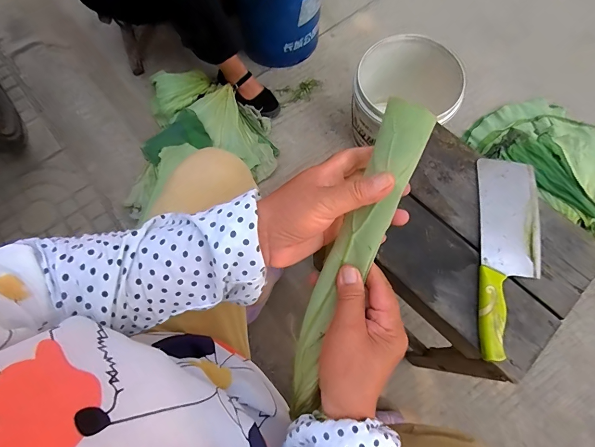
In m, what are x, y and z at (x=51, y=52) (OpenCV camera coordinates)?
(-0.914, -0.633, 1.322)

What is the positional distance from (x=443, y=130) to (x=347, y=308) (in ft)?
1.293

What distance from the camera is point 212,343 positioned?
17.79 inches

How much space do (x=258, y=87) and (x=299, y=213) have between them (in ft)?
3.026

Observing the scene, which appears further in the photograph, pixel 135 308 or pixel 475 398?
pixel 475 398

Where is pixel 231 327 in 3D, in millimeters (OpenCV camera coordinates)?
(-96, 151, 515)

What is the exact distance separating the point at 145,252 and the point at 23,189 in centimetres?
102.3

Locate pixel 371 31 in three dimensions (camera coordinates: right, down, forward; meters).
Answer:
(0.246, -0.636, 1.169)

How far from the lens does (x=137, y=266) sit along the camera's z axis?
0.300m

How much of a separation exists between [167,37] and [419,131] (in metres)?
1.159

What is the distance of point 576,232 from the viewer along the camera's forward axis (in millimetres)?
514

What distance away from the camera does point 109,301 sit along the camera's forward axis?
0.981 ft

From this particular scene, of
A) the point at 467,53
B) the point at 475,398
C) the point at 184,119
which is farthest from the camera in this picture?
the point at 467,53

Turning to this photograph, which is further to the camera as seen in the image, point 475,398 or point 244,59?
point 244,59

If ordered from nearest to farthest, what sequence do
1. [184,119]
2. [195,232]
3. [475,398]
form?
[195,232], [475,398], [184,119]

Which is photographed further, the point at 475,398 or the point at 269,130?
the point at 269,130

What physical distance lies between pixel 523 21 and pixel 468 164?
102.7 centimetres

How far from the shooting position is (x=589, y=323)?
99.4 centimetres

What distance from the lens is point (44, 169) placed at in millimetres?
1053

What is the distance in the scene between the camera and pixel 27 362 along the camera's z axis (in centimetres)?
21.0

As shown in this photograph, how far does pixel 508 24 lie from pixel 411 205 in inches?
42.93

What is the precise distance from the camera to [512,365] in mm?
458

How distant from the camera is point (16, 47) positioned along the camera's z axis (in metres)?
1.313
